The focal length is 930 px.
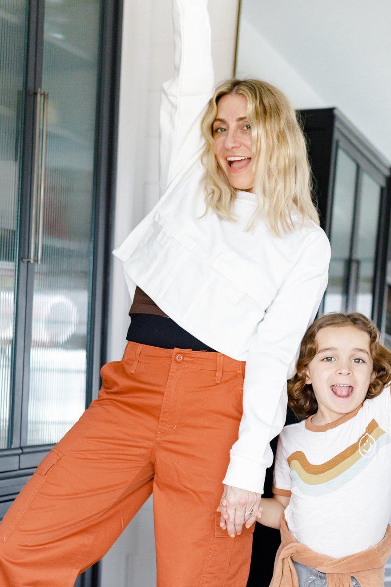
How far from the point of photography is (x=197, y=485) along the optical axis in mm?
1692

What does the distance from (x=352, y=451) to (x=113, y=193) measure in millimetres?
1179

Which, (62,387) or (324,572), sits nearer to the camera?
(324,572)

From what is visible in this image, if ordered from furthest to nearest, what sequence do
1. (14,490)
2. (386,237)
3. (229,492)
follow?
(386,237) → (14,490) → (229,492)

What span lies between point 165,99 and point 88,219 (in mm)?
703

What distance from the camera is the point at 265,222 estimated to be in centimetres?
178

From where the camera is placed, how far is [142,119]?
3570 millimetres

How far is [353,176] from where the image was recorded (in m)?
3.19

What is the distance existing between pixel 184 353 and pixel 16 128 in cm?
86

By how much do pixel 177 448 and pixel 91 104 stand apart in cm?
122

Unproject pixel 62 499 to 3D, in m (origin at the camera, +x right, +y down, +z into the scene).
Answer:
(-0.24, 0.38, 1.70)

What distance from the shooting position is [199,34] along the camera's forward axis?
74.4 inches

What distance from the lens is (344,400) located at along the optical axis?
179 centimetres

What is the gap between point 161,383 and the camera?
5.67ft

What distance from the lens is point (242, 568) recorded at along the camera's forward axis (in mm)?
1758

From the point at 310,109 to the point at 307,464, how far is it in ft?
5.65

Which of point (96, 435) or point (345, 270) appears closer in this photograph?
point (96, 435)

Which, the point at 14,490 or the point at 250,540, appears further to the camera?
the point at 14,490

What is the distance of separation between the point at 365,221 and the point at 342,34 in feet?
2.04

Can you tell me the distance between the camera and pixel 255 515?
1.71 m

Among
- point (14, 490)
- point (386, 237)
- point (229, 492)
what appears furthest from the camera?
point (386, 237)

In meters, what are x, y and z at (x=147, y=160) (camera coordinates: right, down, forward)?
(-0.18, -0.49, 3.56)

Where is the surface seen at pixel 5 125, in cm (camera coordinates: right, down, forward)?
(-44, -39, 226)
